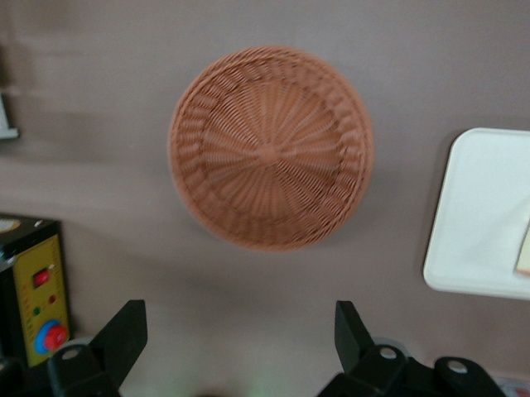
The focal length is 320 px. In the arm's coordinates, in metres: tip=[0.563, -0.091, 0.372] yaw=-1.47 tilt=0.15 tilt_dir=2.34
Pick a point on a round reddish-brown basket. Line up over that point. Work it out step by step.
Round reddish-brown basket: at (271, 142)
Where the gripper would land: (284, 178)
Error right in the picture ≈ -0.019 m
Error up in the picture ≈ 0.056 m
Picture right, in the arm's axes = (cos(yaw), sin(yaw)) = (cos(-1.47), sin(-1.47)) = (0.101, -0.995)
Picture up, in the arm's axes = (-sin(yaw), cos(yaw)) = (0.995, 0.101)
Move = error right · picture right + error up · picture up = -0.019 · (0.101, -0.995) + 0.056 · (0.995, 0.101) = (0.054, 0.025) m
Goal = tip + move = (0.563, -0.091) + (0.054, 0.025) = (0.617, -0.066) m
Length of the move = √(0.054² + 0.025²) = 0.060 m
Lined up before moving (within 0.02 m)? 0.060 ≥ 0.02, so no
